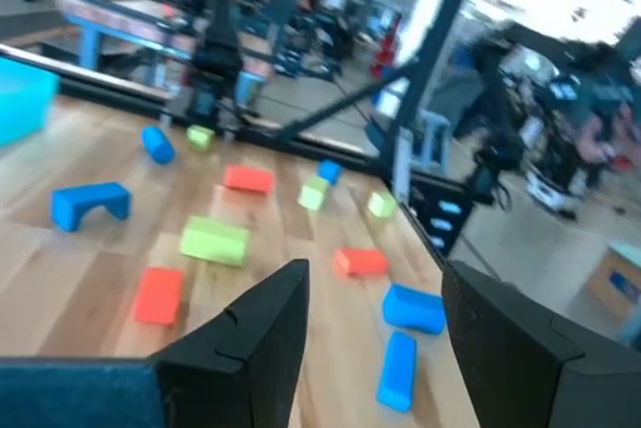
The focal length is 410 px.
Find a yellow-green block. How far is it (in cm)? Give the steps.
Location: (212, 239)
Edge pixels: (184, 233), (246, 249)
Size in pixels = √((246 − 184)² + (249 − 233)²) = 64 px
Actual size ≈ 6.2 cm
Distance from the camera = focal length × actual size ÷ size in pixels = 410 × 6.2 ÷ 64 = 39.7 cm
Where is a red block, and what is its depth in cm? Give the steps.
Location: (358, 261)
Edge pixels: (333, 262), (388, 262)
Size in pixels = 388 − 333 = 55 px
Actual size ≈ 7.0 cm
Distance from the camera = focal length × actual size ÷ size in pixels = 410 × 7.0 ÷ 55 = 52.2 cm
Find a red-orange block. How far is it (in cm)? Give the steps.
Location: (157, 294)
Edge pixels: (154, 322), (163, 267)
Size in pixels = √((163 − 154)² + (322 − 267)²) = 56 px
Actual size ≈ 4.3 cm
Distance from the camera = focal length × actual size ÷ size in pixels = 410 × 4.3 ÷ 56 = 31.5 cm
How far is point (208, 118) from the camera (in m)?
0.730
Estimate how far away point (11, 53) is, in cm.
70.0
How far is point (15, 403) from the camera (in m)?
0.035
